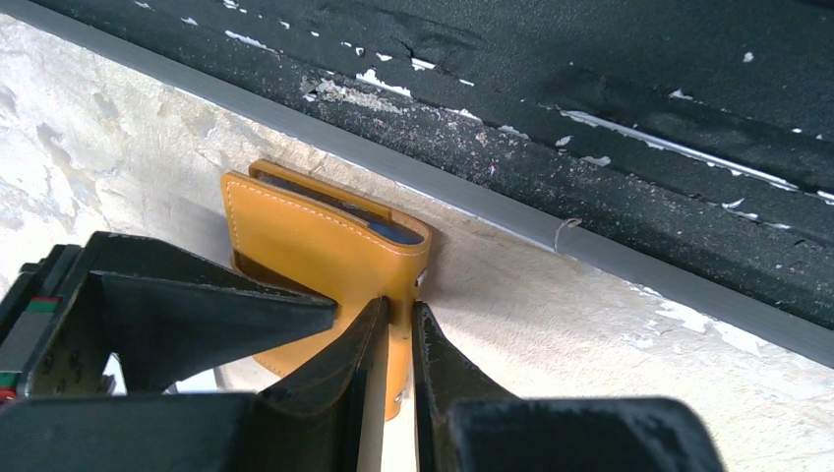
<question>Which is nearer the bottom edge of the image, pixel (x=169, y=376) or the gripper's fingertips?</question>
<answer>Pixel (x=169, y=376) is closer to the bottom edge than the gripper's fingertips.</answer>
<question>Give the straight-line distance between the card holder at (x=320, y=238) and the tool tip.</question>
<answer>About 3.7 cm from the card holder.</answer>
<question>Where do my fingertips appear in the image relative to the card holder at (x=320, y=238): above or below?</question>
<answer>The fingertips appear below the card holder at (x=320, y=238) in the image.</answer>
